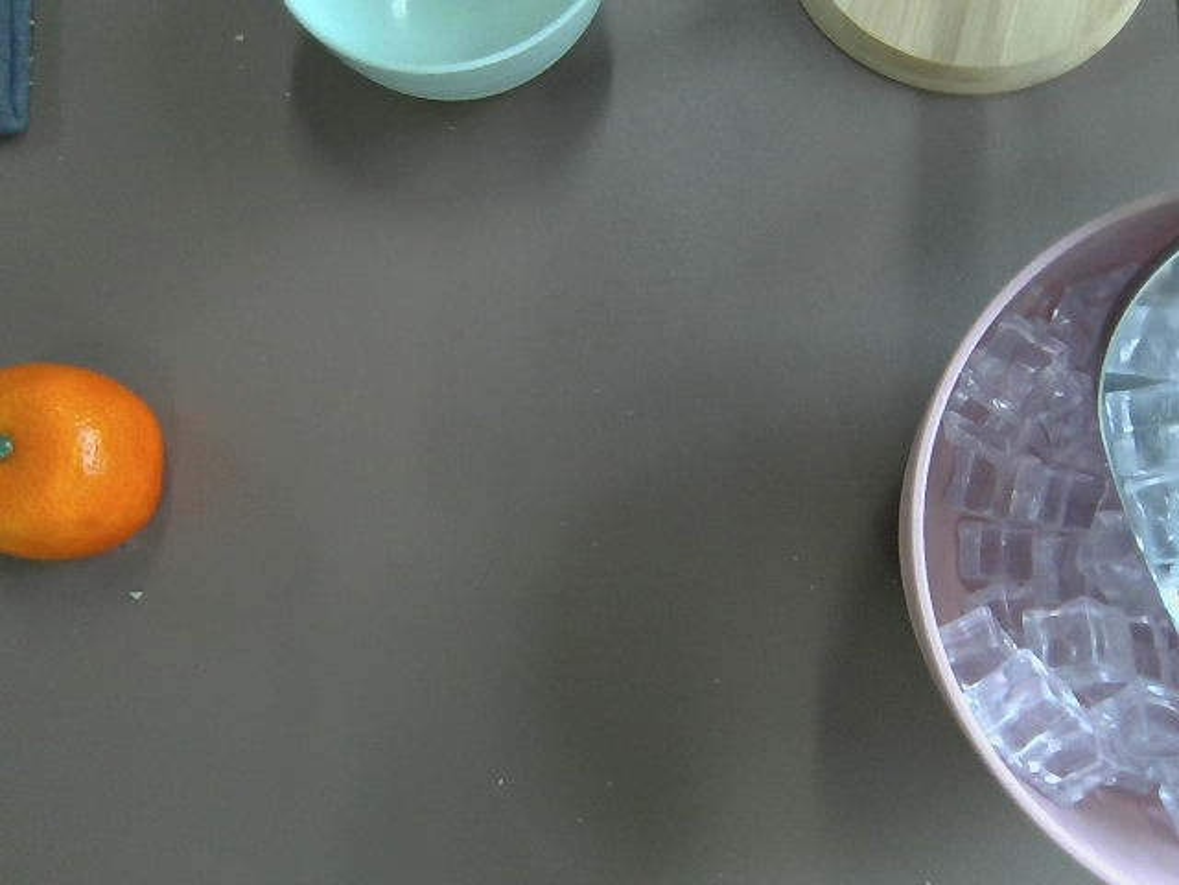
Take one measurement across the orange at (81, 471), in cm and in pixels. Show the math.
True size ≈ 6.9 cm
Opposite edges: (81, 369), (81, 555)
Size in pixels = 555 - 369 = 186 px
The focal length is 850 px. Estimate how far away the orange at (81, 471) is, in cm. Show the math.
Distance from the camera = focal length × true size / size in pixels = 850 × 6.9 / 186 = 31.5 cm
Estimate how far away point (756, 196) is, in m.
0.35
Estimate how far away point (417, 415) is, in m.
0.34
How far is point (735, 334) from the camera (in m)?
0.34
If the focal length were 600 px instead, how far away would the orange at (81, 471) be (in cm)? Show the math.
Distance from the camera = focal length × true size / size in pixels = 600 × 6.9 / 186 = 22.3 cm
